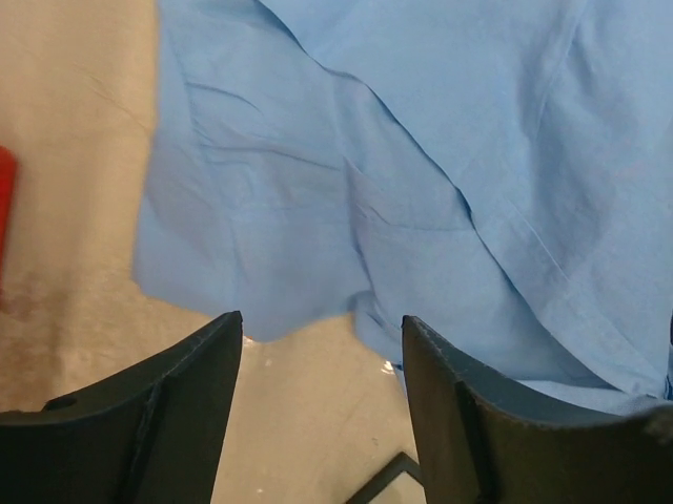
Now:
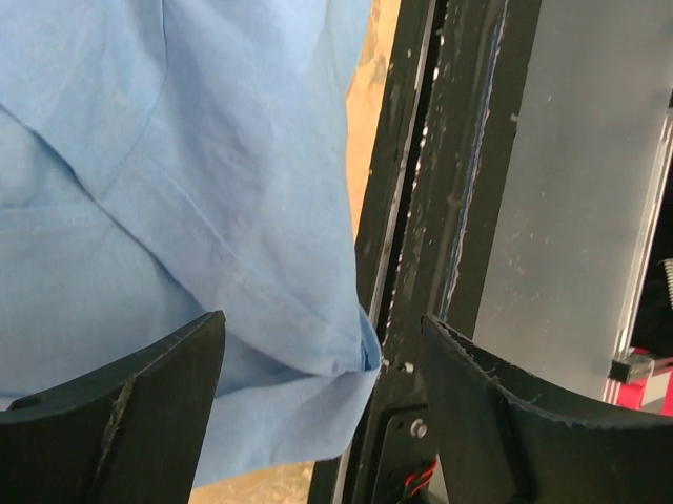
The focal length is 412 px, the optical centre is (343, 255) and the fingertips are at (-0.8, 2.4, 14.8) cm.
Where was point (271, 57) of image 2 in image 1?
[625, 138]
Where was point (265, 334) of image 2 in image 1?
[578, 343]
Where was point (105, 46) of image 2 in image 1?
[499, 130]
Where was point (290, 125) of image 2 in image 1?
[632, 189]
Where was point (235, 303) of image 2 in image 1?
[559, 314]
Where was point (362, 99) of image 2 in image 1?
out of view
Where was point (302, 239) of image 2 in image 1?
[626, 276]
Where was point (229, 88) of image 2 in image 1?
[585, 161]
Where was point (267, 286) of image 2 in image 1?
[587, 307]
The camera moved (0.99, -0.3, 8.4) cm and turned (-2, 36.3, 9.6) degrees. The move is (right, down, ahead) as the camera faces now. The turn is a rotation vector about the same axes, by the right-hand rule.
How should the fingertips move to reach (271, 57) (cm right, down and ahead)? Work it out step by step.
Same point in image 1: (625, 138)
Lens distortion: small
With the camera's turn undone = (625, 138) rotated by (2, -36.3, -9.6) degrees = (312, 124)
Parallax in y = 124 − 57 = 67 px
Pixels from centre = 124 − 255 = -131 px
Depth = (focal length × move down − pixels from centre × move ahead) / parallax = (412 × (-0.3) − (-131) × 8.4) / 67 = (-123.6 − (-1100.4)) / 67 = 976.8 / 67 = 14.6 cm
Right of the camera = (x − centre x) × depth / focal length = (271 − 343) × 14.6 / 412 = -2.6 cm
Down from the camera = (y − centre y) × depth / focal length = (57 − 255) × 14.6 / 412 = -7.0 cm
From the fingertips = (right, down, depth) − fingertips = (-2.6, -7.0, 14.6) − (-0.8, 2.4, 14.8) = (-1.8, -9.4, -0.2) cm
Between the fingers? no
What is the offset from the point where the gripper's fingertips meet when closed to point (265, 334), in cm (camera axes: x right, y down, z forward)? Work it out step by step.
Same point in image 1: (578, 343)
Lens distortion: small, but there's too little parallax to triangulate reliably
Depth by eye ≈ 17.1 cm
Right of the camera = (x − centre x) × depth / focal length = (265 − 343) × 17.1 / 412 = -3.2 cm
Down from the camera = (y − centre y) × depth / focal length = (334 − 255) × 17.1 / 412 = 3.3 cm
From the fingertips = (right, down, depth) − fingertips = (-3.2, 3.3, 17.1) − (-0.8, 2.4, 14.8) = (-2.4, 0.9, 2.3) cm
Between the fingers? no
